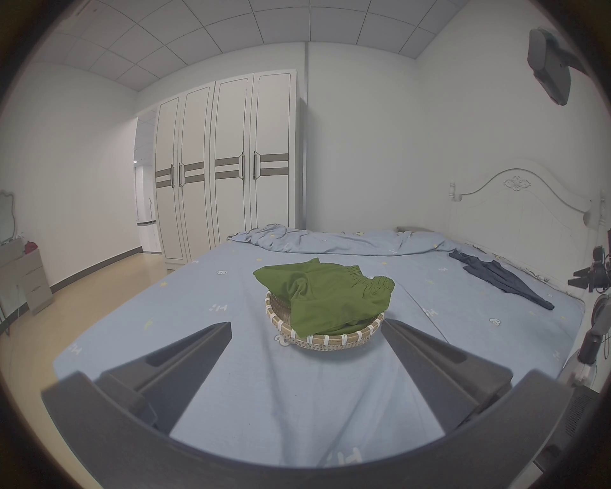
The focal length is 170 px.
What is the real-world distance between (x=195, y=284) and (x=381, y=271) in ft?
2.45

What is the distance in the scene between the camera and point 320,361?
10.58 inches

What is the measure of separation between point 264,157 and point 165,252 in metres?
1.59

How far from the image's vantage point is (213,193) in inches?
53.89

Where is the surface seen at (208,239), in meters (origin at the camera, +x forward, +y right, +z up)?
(1.498, -0.975, 0.053)

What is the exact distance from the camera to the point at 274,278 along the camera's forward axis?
0.36 meters

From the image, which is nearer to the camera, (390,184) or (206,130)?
(206,130)

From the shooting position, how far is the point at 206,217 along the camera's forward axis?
143.7 centimetres

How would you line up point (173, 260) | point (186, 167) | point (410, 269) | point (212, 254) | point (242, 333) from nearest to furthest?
point (242, 333), point (410, 269), point (212, 254), point (186, 167), point (173, 260)

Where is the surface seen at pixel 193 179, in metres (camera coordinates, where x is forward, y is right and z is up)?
(1.330, -1.088, 0.632)

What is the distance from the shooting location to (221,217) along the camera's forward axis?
1434 mm

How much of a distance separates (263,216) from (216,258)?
0.71 meters

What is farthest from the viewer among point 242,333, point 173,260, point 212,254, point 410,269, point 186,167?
point 173,260

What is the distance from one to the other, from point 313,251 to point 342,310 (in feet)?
2.03

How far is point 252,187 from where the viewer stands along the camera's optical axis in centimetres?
134.9

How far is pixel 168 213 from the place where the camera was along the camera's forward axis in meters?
1.44

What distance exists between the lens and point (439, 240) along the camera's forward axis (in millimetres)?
964

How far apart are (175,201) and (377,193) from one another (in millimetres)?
2235

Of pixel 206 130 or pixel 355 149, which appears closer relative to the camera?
pixel 206 130

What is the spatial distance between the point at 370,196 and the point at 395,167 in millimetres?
477

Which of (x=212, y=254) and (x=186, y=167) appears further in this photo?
(x=186, y=167)

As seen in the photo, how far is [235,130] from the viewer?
120.4 cm

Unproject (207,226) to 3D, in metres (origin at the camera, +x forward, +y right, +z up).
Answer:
(1.462, -0.973, 0.178)
